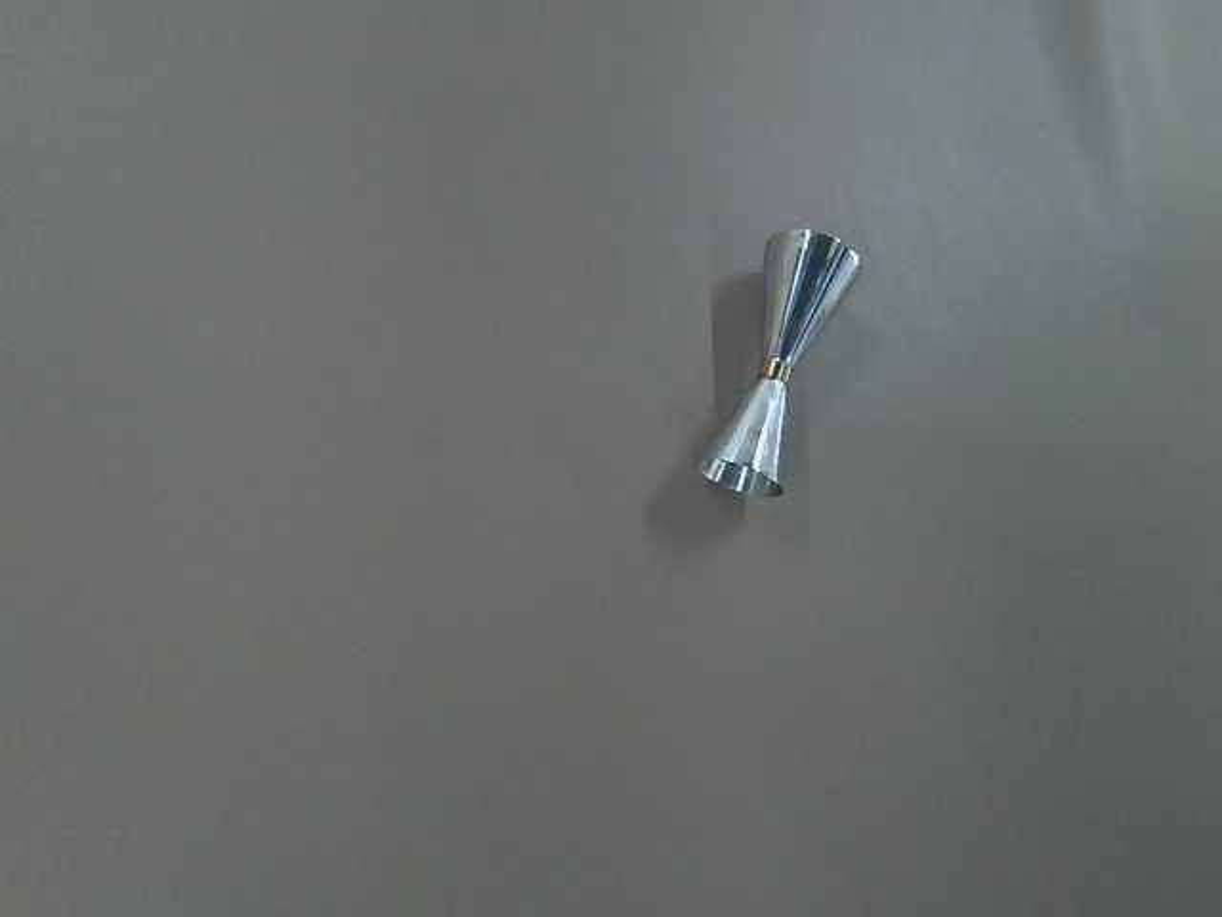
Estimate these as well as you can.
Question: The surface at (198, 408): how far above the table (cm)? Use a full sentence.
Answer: The surface at (198, 408) is 0.0 cm above the table.

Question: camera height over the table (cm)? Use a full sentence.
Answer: The camera is 38.8 cm above the table.

